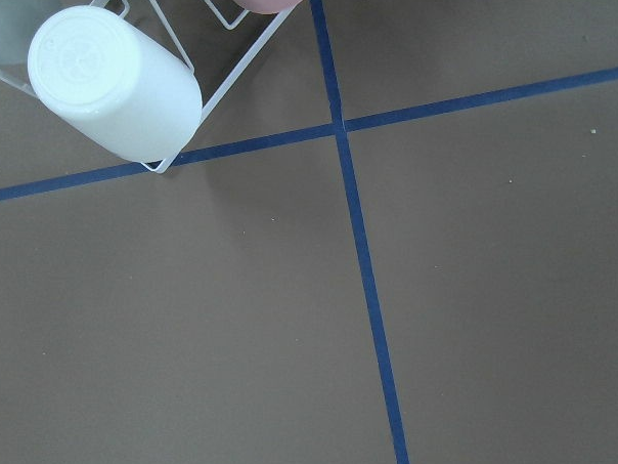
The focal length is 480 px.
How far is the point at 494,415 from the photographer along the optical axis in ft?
1.24

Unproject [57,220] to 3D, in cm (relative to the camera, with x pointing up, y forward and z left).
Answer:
(0.9, 39.8, 20.9)

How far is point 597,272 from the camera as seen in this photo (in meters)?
0.38

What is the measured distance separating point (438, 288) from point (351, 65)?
0.635 feet

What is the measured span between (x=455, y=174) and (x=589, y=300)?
0.477 ft

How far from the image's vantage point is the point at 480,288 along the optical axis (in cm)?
37.9

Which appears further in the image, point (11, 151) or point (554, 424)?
point (11, 151)

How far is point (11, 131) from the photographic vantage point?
40.1cm

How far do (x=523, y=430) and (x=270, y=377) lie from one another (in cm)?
20.6

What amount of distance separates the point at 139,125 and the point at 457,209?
0.809 ft

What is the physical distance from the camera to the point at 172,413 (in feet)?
1.28

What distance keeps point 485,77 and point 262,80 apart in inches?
7.07

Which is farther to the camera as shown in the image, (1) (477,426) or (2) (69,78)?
(1) (477,426)

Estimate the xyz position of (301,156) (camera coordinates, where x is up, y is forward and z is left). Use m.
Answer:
(0.062, 0.388, 0.006)

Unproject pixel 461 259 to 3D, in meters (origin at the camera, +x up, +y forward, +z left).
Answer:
(-0.022, 0.380, -0.123)

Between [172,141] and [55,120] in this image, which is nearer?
[172,141]

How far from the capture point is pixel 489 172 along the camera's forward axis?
0.38 meters

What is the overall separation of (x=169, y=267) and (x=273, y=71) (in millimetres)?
182

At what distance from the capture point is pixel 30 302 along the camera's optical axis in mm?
398

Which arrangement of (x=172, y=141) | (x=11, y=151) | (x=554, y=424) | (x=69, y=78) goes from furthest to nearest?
1. (x=11, y=151)
2. (x=554, y=424)
3. (x=172, y=141)
4. (x=69, y=78)

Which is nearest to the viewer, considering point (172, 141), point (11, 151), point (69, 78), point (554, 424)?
point (69, 78)

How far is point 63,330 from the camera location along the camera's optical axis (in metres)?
0.40

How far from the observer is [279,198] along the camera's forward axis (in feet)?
1.27
